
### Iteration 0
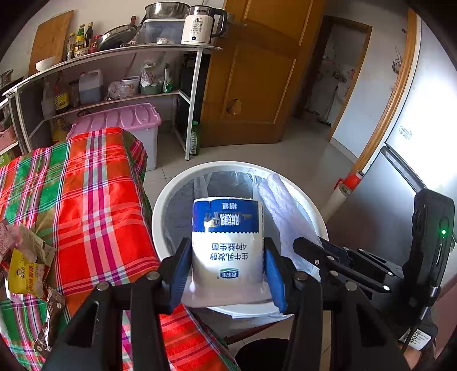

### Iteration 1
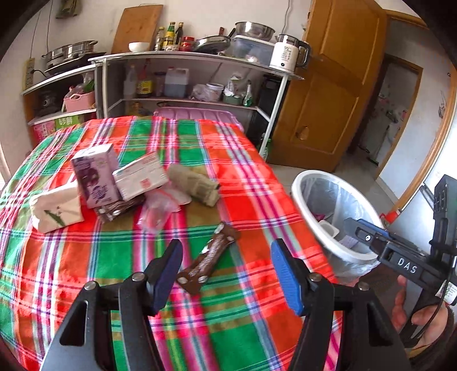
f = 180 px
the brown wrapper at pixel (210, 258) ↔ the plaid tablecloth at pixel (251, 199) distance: 114 millimeters
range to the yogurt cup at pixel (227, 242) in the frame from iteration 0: 93 millimeters
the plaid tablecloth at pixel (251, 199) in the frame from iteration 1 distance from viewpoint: 252 millimeters
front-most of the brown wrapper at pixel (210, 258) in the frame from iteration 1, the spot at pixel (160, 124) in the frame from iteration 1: The brown wrapper at pixel (210, 258) in the frame from iteration 1
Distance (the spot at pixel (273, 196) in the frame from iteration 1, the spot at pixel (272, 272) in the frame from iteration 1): 124 millimeters
